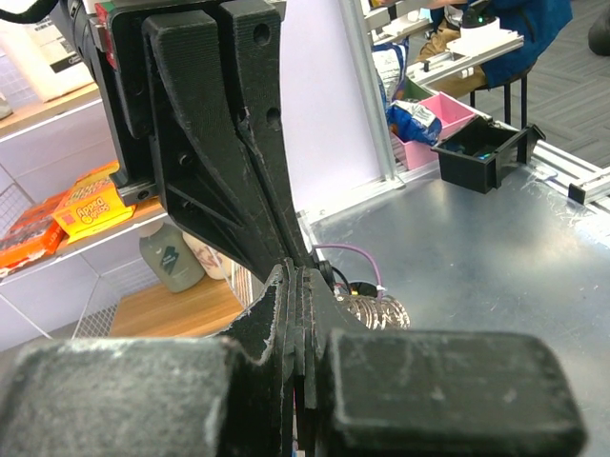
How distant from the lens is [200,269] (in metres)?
0.708

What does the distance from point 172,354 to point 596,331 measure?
552 millimetres

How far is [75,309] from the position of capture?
2.566 ft

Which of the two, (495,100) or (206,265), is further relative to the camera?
(495,100)

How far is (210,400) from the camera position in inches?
1.38

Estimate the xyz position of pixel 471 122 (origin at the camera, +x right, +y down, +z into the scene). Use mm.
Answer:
(336, -219, 755)

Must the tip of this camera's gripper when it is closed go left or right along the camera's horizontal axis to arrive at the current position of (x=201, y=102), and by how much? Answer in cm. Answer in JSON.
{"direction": "left", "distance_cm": 3.4}

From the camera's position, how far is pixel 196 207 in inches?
7.45

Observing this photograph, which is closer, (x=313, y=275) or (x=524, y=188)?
(x=313, y=275)

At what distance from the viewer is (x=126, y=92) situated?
0.434 feet

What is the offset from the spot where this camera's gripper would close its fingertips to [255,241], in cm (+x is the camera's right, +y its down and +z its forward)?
(-1.8, -1.3, 1.4)

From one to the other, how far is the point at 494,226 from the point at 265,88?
57.6cm

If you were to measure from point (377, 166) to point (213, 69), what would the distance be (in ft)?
2.346

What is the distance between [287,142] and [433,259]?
35.5 cm

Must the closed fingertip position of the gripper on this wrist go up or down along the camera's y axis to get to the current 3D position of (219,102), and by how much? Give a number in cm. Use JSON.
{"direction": "up", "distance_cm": 6.5}

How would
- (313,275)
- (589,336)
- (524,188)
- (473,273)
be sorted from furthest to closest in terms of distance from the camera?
(524,188) > (473,273) > (589,336) > (313,275)

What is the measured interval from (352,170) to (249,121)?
679 millimetres

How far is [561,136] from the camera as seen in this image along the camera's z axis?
196.3cm

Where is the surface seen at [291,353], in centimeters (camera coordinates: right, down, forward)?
(-0.3, 2.6, 8.0)

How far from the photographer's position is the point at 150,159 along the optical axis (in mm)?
177

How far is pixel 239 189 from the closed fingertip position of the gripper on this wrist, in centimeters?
4.2

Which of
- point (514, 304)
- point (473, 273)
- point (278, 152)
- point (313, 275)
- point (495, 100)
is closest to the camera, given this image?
point (313, 275)

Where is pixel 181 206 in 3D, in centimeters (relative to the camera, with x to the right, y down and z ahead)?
(-6.1, -1.2, 18.5)

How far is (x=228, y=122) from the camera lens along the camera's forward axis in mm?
143

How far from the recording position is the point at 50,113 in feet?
1.332

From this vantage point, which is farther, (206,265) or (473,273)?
(206,265)

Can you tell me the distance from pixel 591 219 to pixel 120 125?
655mm
